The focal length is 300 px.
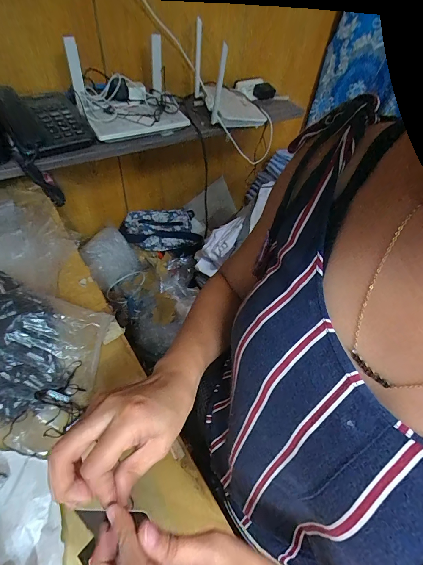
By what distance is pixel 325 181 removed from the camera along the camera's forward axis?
0.217 m

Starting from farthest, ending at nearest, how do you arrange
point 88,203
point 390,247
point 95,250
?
point 88,203
point 95,250
point 390,247

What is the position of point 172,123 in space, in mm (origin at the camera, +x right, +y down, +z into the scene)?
(-97, -394, 736)

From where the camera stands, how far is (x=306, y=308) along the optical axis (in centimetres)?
21.1

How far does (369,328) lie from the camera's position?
0.186 meters

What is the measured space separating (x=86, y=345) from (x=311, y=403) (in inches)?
12.63

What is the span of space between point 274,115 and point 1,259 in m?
0.840

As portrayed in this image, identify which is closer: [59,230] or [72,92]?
[59,230]

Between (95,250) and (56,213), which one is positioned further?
(95,250)

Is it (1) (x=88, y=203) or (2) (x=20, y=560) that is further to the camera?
(1) (x=88, y=203)

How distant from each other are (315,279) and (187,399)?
0.141 m

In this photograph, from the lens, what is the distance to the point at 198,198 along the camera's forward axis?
117.8 cm

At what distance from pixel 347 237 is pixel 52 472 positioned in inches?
9.52

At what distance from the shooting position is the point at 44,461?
0.327 metres

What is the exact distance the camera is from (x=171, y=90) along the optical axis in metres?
0.809

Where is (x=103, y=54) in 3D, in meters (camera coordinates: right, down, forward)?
(-0.265, -0.556, 0.728)

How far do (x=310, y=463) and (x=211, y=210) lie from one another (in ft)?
3.822

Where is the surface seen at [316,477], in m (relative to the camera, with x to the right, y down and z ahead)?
(0.070, 0.129, 0.197)

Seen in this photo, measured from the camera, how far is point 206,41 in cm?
80.8

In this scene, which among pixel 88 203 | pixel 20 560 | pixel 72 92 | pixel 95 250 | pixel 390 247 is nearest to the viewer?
pixel 390 247

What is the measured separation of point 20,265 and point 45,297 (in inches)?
4.04

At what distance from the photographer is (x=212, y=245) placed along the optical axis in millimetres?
828

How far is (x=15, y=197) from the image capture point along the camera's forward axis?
627mm
